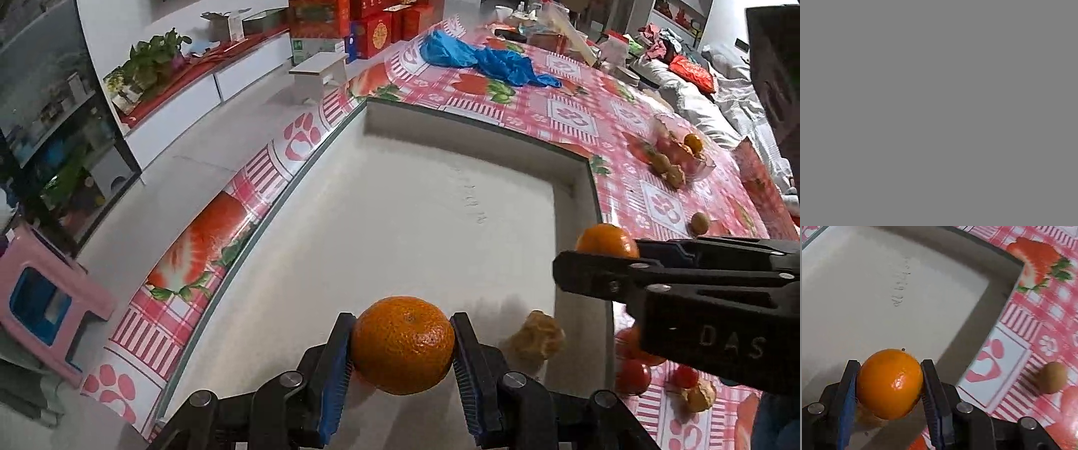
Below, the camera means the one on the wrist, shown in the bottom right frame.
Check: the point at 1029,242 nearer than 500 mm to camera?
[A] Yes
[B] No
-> A
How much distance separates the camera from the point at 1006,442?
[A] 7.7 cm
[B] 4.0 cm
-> A
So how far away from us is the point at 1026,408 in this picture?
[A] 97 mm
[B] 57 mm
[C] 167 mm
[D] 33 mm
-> C
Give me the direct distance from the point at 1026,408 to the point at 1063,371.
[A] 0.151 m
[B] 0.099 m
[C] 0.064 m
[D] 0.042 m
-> D
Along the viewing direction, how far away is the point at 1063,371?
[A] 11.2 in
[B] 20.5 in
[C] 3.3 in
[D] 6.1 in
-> D
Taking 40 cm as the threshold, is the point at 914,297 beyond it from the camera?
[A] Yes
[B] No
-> B
